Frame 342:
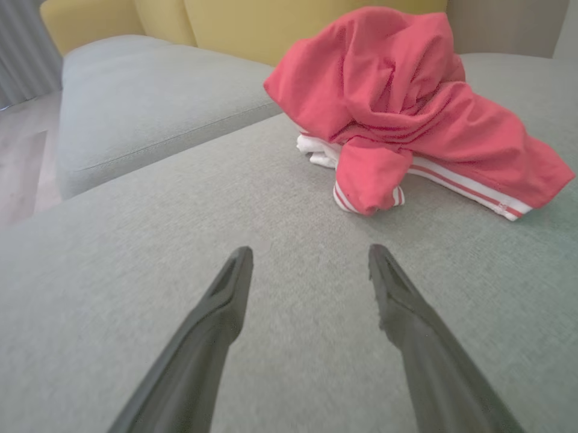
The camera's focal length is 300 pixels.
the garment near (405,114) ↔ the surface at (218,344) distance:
188 millimetres
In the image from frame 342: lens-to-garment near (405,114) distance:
198 millimetres
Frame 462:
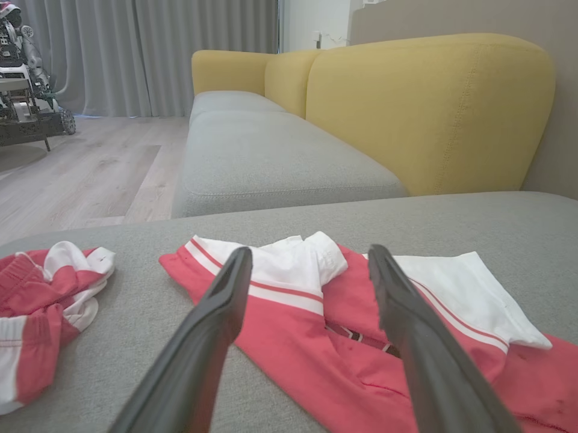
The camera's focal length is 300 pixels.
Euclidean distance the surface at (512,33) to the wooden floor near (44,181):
2044 millimetres
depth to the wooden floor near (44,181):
1527 millimetres
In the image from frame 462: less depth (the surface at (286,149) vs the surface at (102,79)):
The surface at (286,149)
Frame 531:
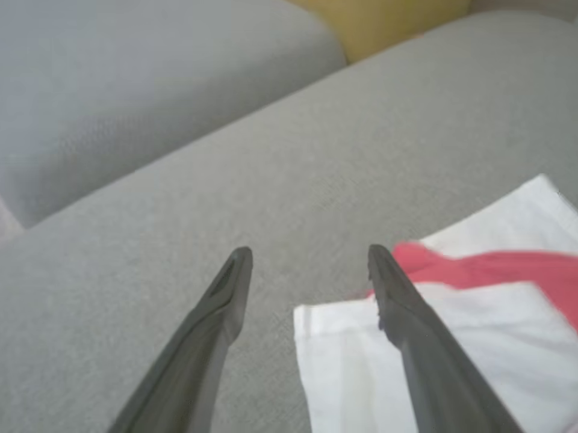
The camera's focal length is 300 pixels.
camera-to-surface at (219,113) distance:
410 millimetres
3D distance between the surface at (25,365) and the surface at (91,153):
266 millimetres
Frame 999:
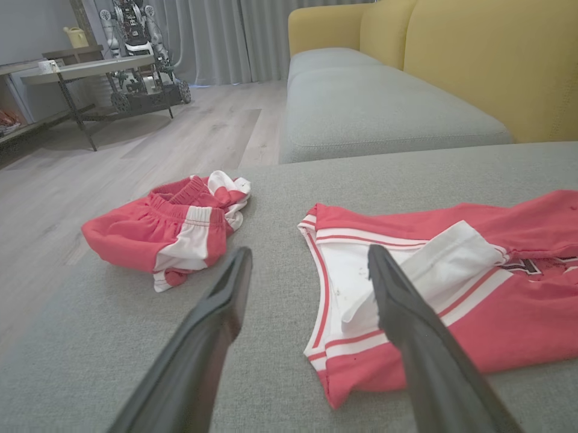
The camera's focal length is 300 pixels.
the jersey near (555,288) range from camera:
211 millimetres
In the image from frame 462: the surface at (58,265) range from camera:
269 millimetres
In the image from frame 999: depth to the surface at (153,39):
2458 millimetres
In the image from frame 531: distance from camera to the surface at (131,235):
210 millimetres
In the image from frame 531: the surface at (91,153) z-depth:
360 millimetres
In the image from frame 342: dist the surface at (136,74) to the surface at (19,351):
855 millimetres
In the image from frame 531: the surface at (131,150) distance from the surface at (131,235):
211 millimetres
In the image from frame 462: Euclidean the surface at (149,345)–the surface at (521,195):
684 millimetres
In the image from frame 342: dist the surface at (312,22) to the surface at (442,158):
569 millimetres
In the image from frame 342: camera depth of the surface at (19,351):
185 millimetres
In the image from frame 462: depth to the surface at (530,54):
593 millimetres
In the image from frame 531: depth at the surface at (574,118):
251 millimetres
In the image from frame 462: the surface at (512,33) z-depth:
739 millimetres
